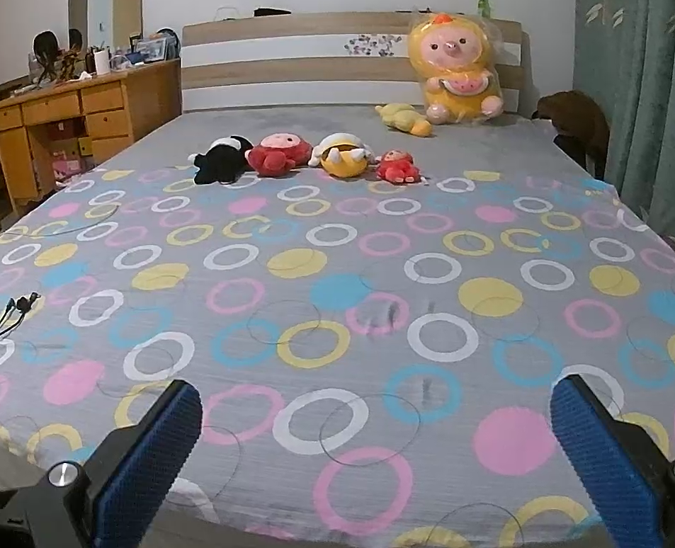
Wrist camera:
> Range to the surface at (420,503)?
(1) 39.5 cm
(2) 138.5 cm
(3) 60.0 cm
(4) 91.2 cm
(1)
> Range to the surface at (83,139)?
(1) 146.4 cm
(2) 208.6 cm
(2)
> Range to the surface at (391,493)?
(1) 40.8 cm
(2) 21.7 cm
(1)
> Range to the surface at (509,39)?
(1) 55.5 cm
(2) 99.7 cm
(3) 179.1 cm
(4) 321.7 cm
(3)
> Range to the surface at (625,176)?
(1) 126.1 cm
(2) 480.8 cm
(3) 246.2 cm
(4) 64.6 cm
(1)
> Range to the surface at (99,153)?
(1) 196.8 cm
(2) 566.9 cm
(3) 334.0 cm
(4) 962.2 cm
(1)
